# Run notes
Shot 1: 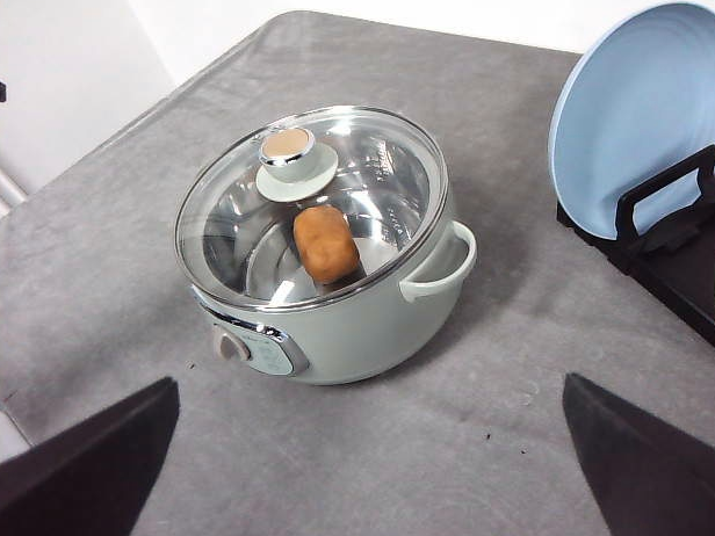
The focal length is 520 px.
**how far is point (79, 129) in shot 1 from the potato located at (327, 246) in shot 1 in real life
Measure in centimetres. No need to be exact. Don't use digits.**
one hundred twenty-six centimetres

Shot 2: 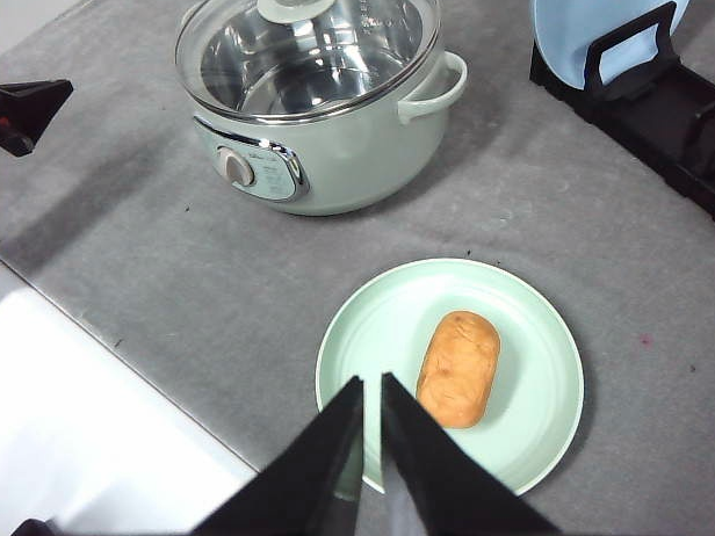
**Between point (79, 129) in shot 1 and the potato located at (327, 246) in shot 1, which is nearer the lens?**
the potato located at (327, 246) in shot 1

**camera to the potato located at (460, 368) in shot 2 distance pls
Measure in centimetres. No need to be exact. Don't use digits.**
thirty-six centimetres

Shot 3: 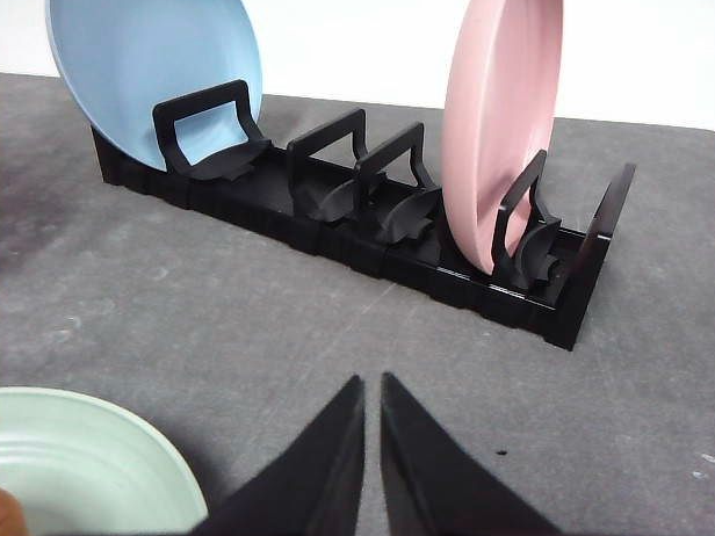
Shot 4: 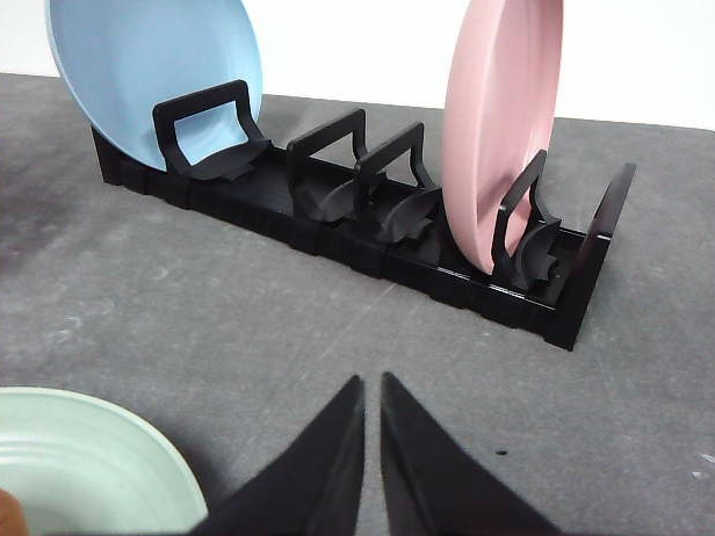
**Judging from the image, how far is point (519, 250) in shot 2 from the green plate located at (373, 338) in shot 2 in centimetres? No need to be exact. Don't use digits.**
sixteen centimetres

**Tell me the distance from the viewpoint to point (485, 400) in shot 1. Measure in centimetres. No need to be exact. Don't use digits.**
forty-four centimetres

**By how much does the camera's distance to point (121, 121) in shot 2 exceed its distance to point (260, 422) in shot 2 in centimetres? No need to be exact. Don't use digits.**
twenty-four centimetres

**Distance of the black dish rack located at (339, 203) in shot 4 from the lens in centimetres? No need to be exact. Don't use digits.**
forty centimetres

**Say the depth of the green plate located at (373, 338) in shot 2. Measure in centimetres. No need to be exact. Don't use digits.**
forty-four centimetres

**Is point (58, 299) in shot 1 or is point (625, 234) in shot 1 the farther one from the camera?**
point (58, 299) in shot 1

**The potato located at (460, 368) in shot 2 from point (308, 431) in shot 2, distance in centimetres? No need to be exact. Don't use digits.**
thirty centimetres

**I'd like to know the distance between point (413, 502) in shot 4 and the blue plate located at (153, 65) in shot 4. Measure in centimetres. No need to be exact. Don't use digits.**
forty-six centimetres

